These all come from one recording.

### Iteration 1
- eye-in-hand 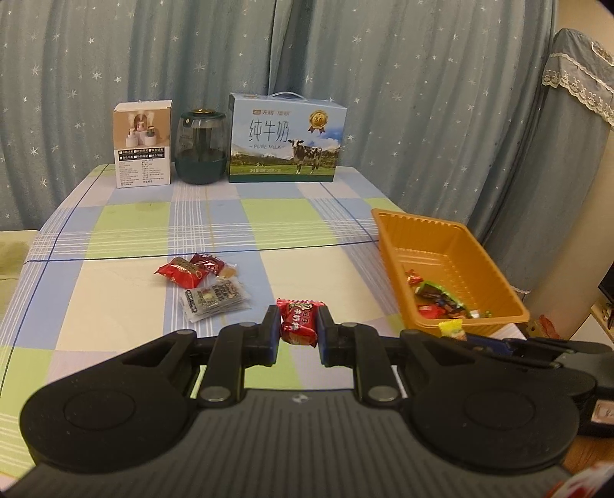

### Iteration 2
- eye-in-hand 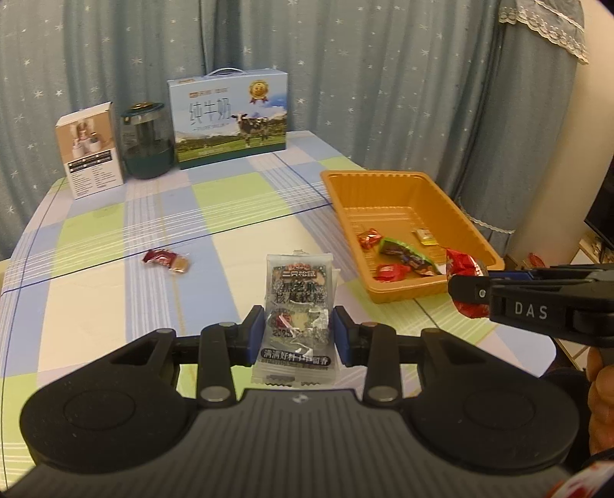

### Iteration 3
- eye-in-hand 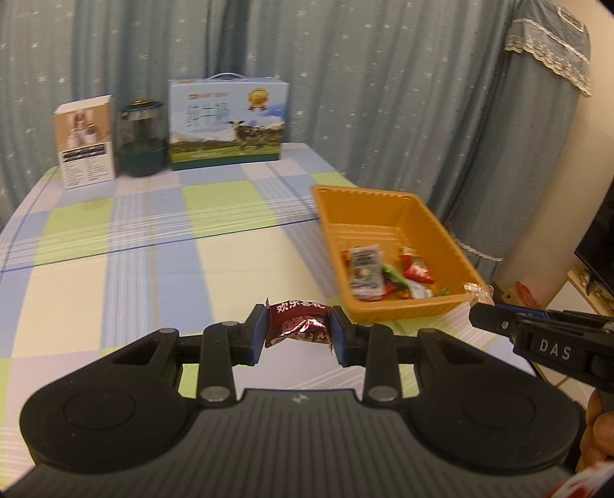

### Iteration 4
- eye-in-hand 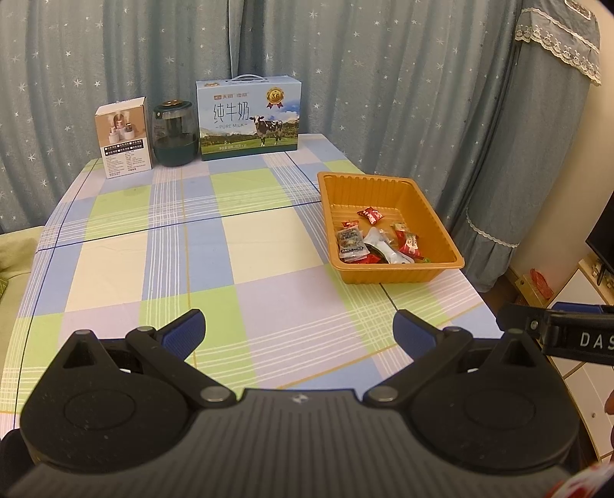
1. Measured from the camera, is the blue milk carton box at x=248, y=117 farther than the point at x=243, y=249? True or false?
True.
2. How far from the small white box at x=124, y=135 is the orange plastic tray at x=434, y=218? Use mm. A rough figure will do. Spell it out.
Seven hundred twenty-six millimetres.
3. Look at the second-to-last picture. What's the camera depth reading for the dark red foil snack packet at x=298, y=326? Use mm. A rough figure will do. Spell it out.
One hundred forty-four millimetres.
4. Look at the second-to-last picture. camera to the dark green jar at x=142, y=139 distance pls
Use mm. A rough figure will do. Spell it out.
Five hundred twenty-seven millimetres.
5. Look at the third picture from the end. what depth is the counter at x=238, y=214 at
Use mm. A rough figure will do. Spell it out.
Four hundred eighty-six millimetres.
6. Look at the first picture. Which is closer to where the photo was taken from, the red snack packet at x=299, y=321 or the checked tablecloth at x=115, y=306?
The red snack packet.
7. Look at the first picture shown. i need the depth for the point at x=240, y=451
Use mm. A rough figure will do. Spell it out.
Forty-two millimetres.
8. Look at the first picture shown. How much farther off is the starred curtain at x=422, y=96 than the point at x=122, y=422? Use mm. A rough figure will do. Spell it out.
Eight hundred sixty millimetres.
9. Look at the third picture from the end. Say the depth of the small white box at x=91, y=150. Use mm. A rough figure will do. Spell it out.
Four hundred seventy-five millimetres.
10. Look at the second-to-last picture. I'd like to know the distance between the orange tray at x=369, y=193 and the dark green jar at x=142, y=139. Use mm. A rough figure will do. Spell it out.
Four hundred eighty-five millimetres.
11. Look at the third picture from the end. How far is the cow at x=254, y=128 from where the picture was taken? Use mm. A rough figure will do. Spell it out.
Six hundred thirty-six millimetres.
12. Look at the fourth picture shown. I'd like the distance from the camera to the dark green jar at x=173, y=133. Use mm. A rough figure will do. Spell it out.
Six hundred forty-two millimetres.
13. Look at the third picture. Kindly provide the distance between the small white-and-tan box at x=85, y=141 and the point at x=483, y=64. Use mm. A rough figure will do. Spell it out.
One thousand five hundred twenty-four millimetres.
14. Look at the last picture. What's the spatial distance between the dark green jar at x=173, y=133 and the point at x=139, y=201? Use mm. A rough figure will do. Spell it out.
Two hundred seven millimetres.
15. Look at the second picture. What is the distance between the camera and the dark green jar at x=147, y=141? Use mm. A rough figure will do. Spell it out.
Five hundred thirty-three millimetres.
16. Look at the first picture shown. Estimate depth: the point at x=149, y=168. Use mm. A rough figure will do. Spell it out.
Five hundred sixty-six millimetres.
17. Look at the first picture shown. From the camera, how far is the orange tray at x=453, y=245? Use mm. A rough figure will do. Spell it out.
Five hundred twenty-one millimetres.
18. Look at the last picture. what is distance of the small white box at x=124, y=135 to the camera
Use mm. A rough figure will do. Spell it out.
Five hundred eighty-six millimetres.
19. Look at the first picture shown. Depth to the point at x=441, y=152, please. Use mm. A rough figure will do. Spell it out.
One thousand eighty-three millimetres.
